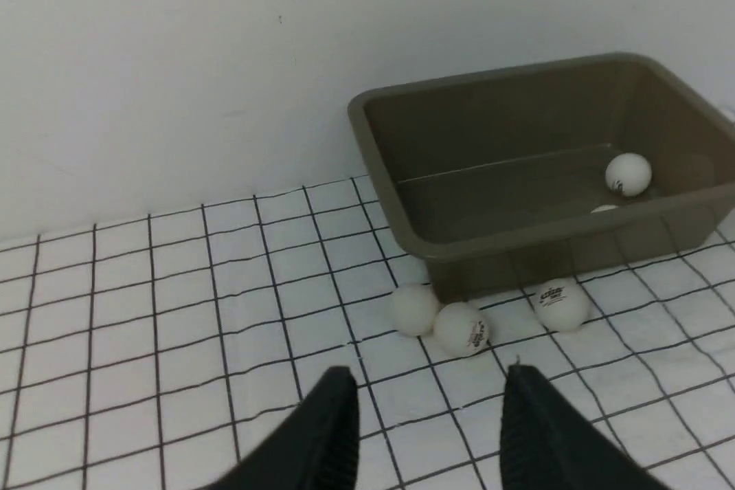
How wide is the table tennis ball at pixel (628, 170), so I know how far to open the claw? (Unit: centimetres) 4.0
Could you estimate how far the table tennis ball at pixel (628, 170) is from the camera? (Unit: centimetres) 55.7
